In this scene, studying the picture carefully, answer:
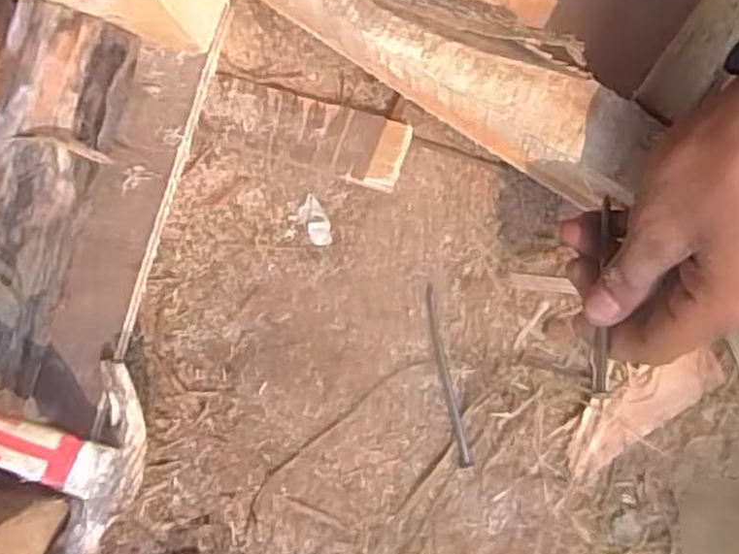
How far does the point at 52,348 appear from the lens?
1.333ft

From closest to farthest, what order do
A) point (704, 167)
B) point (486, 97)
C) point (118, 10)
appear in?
1. point (704, 167)
2. point (486, 97)
3. point (118, 10)

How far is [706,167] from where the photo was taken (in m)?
0.277

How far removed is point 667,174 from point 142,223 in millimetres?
265

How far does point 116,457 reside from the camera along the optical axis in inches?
14.95

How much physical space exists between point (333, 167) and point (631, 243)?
0.575ft

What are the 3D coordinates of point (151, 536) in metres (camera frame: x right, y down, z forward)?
(-0.116, 0.139, 0.422)

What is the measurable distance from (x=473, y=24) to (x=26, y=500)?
0.303 m

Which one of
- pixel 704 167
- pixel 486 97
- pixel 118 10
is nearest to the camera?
pixel 704 167

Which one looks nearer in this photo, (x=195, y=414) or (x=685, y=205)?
(x=685, y=205)

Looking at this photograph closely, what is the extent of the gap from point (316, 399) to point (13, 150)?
0.200 meters

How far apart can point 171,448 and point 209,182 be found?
0.149m

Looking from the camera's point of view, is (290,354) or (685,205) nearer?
(685,205)

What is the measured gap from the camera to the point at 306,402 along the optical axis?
0.414 m

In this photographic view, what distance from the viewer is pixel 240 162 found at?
440mm

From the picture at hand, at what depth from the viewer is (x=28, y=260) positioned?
401 mm

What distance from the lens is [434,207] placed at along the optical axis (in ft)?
1.397

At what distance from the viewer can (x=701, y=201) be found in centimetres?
27.8

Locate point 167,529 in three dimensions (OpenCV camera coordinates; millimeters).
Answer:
(-108, 135, 421)

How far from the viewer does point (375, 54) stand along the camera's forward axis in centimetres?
38.0

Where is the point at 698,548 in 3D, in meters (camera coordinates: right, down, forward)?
(0.176, 0.145, 0.397)

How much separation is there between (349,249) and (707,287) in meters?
0.199
